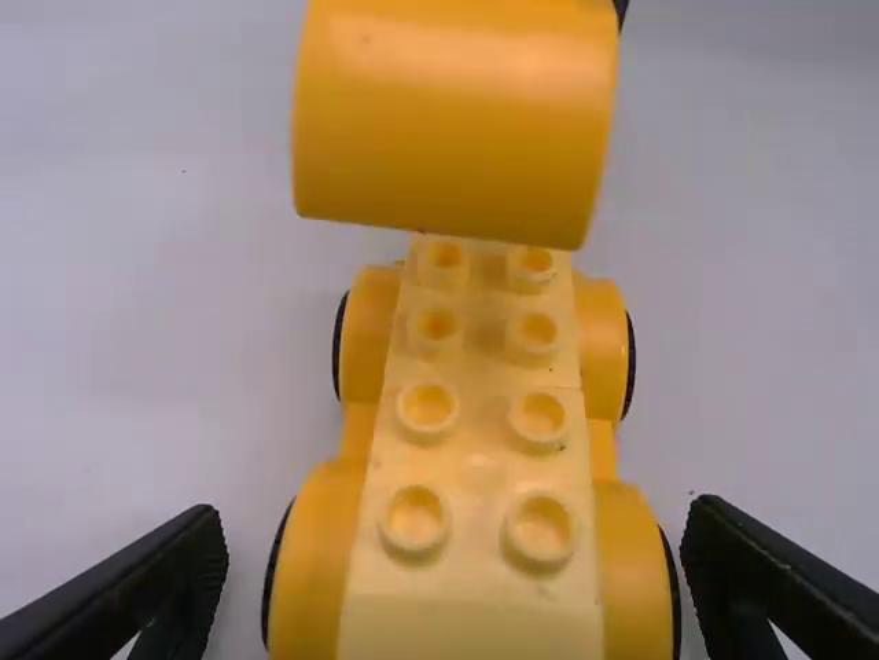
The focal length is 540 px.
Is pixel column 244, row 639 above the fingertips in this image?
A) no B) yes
A
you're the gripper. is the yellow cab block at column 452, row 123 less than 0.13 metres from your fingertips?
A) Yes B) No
A
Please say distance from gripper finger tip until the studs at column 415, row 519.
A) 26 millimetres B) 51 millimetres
A
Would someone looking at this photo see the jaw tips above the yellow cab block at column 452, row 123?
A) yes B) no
B
